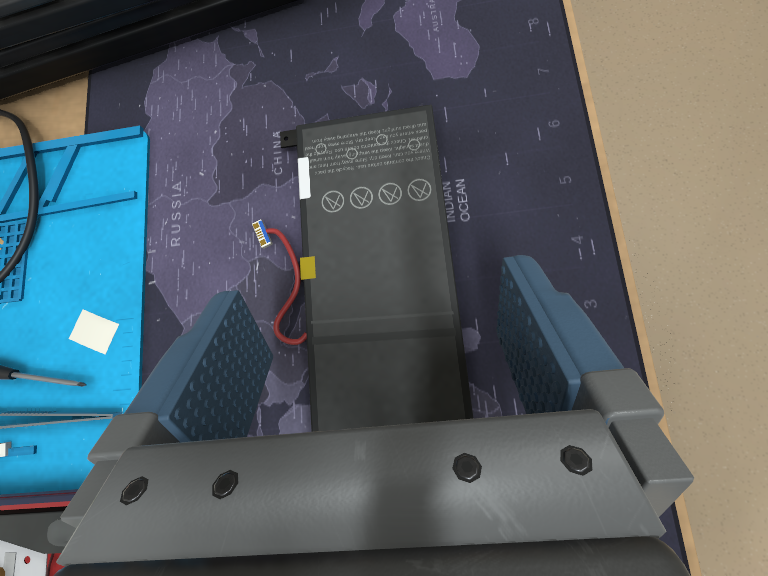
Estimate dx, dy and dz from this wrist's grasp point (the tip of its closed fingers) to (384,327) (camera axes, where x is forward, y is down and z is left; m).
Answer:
(0.040, 0.011, -0.004)

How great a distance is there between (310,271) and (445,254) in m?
0.072

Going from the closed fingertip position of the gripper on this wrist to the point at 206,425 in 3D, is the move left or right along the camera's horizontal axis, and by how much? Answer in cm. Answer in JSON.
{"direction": "left", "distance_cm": 4.8}

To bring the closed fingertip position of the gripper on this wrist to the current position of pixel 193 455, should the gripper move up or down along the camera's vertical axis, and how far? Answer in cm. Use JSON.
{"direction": "down", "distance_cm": 2.3}

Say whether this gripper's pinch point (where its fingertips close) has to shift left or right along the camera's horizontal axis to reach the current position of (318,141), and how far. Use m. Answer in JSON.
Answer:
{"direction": "left", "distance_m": 0.034}

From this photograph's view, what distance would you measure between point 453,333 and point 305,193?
0.365ft

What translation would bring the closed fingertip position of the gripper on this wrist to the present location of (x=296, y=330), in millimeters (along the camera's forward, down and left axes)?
(51, 14, 44)

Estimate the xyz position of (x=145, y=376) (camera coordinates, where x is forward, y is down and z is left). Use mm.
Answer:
(187, 49, 133)

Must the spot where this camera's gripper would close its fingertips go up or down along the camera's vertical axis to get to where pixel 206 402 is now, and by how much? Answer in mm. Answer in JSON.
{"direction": "down", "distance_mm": 24}

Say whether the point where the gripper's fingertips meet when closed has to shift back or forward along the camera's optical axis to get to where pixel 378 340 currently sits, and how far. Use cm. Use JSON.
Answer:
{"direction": "forward", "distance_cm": 3.9}

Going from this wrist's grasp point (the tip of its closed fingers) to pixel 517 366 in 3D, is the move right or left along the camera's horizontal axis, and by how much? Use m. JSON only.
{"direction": "right", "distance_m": 0.049}

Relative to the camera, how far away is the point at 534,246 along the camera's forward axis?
0.576 ft

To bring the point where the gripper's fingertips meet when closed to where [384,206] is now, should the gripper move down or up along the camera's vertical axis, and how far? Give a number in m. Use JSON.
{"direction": "up", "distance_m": 0.054}

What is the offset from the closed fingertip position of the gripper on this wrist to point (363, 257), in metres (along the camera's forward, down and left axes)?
(0.047, -0.026, 0.007)

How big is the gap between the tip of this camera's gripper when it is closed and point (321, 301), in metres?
0.054

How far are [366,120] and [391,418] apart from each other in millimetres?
163

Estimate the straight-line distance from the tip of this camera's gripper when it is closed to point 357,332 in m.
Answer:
0.044

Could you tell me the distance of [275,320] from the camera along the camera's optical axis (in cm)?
17.8

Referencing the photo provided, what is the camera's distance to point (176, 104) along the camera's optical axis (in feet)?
0.705

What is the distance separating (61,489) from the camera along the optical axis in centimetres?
17.9
